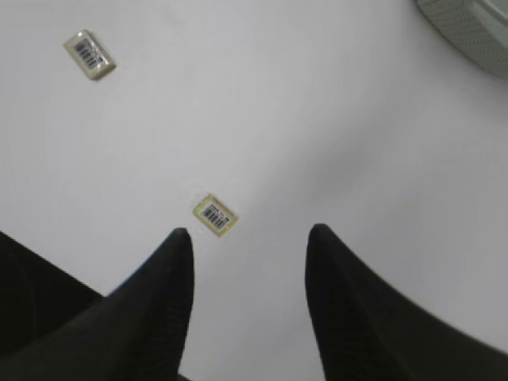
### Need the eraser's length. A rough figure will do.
Roughly 3cm.

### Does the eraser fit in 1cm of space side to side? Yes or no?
No.

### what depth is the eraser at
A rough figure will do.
Roughly 32cm.

